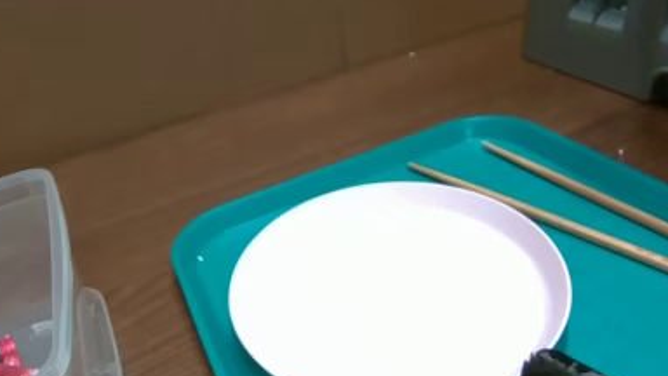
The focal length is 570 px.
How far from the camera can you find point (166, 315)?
35.0cm

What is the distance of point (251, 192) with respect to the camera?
18.41 inches

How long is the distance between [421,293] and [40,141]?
42.4 centimetres

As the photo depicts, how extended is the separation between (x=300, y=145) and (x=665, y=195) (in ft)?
0.924

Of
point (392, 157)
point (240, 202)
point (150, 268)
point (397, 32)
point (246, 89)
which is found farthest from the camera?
point (397, 32)

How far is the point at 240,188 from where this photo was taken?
47.2 centimetres

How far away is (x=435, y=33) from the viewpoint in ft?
2.300

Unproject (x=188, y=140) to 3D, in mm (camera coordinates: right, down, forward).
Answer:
(-149, -49, 565)

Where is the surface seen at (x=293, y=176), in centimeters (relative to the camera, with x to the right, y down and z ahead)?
(-3.6, -1.0, 47.9)

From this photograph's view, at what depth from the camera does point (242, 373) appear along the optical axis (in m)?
0.306

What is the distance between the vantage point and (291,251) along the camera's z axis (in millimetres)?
373

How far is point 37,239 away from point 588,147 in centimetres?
40.7

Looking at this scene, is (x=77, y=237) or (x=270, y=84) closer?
(x=77, y=237)

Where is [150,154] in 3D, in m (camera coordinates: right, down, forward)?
(-0.186, -0.034, 0.553)

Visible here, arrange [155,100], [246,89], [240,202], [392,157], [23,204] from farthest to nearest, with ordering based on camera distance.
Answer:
[246,89], [155,100], [392,157], [240,202], [23,204]

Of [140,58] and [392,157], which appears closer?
[392,157]

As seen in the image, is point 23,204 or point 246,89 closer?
point 23,204

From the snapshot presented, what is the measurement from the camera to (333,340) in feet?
1.033

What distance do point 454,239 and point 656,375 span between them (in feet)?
0.420

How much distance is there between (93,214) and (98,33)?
0.618 feet

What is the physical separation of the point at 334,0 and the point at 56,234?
452 mm

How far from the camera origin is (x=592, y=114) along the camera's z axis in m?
0.513

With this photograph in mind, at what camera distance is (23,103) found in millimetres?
524
